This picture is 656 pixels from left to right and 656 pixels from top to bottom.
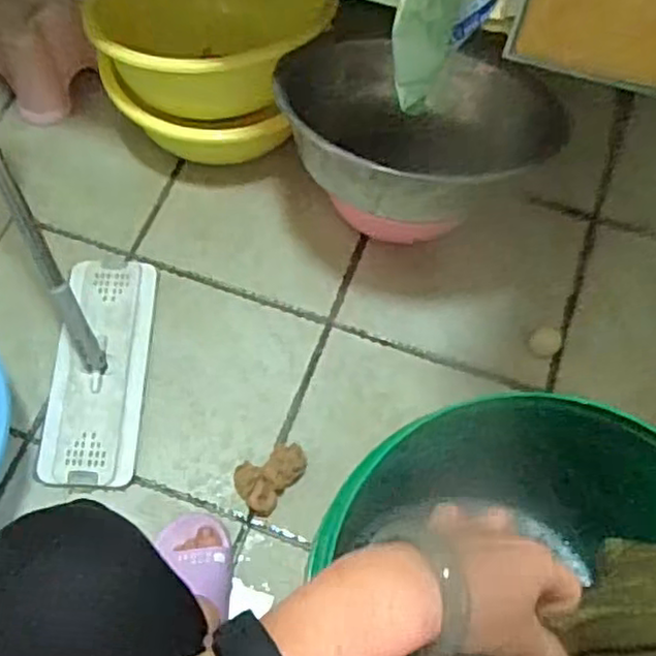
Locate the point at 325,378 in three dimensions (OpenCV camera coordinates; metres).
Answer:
(-0.006, 0.072, 0.941)

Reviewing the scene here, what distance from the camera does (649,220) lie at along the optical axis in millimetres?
1149

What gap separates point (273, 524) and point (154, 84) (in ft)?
2.083

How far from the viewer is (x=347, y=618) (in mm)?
285

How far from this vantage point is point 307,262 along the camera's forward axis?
40.40 inches

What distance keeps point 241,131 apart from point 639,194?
609 mm

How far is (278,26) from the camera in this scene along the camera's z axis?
1.140 metres

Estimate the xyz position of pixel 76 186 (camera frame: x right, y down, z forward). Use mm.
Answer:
(-384, -208, 1071)

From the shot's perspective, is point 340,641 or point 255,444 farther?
point 255,444

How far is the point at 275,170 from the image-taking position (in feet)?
3.638

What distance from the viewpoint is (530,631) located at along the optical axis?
33.5 cm

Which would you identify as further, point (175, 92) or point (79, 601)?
point (175, 92)

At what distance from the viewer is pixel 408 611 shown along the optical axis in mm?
290

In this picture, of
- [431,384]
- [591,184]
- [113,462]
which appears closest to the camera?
[113,462]

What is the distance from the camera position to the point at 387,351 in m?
0.964

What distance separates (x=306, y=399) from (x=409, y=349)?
0.515 feet

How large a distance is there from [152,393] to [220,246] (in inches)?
10.12

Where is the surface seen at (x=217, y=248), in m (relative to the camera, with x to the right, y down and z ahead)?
(-0.165, -0.109, 1.032)

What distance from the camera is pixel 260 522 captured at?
827mm

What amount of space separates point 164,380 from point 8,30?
619mm

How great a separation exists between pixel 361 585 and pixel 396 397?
64.6 cm

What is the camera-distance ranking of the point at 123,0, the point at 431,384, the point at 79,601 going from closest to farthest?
the point at 79,601 < the point at 431,384 < the point at 123,0

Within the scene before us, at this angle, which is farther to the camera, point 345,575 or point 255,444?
point 255,444
